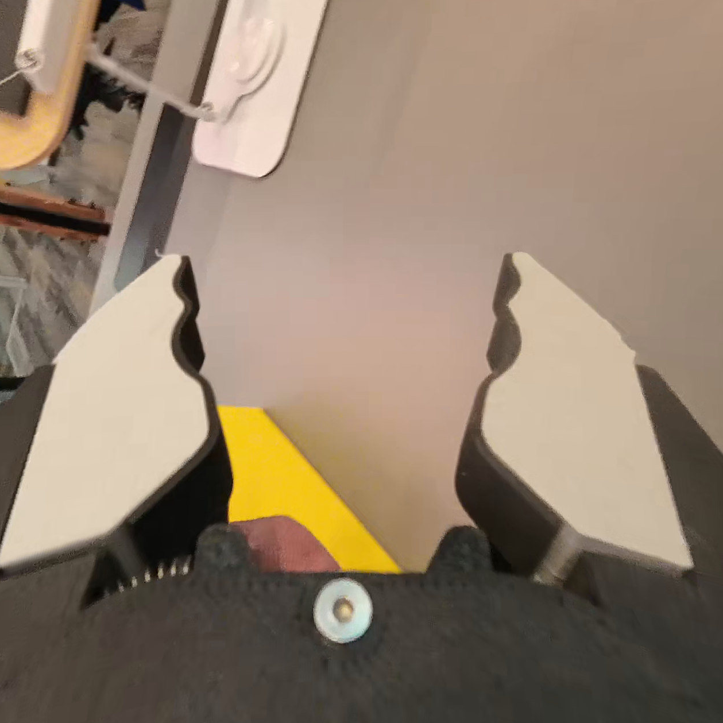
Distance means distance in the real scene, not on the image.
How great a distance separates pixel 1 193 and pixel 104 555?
285.2 cm

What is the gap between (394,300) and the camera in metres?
0.293

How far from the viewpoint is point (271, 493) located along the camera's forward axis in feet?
0.932

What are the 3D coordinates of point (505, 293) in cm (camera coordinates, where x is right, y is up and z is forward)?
(3.8, 2.0, 12.2)

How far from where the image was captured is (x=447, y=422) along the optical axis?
26.9 cm

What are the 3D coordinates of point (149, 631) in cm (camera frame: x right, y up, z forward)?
(-2.2, -2.7, 5.2)

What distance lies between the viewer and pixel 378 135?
0.300 m

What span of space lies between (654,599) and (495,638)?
21 millimetres

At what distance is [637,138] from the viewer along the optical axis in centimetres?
20.0

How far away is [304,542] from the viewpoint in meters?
0.115

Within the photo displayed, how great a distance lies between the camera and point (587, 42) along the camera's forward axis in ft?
0.691

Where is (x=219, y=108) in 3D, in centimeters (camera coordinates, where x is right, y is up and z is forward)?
(-14.4, 25.9, 42.8)

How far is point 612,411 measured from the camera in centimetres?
8.0

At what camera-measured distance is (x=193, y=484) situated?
71 mm
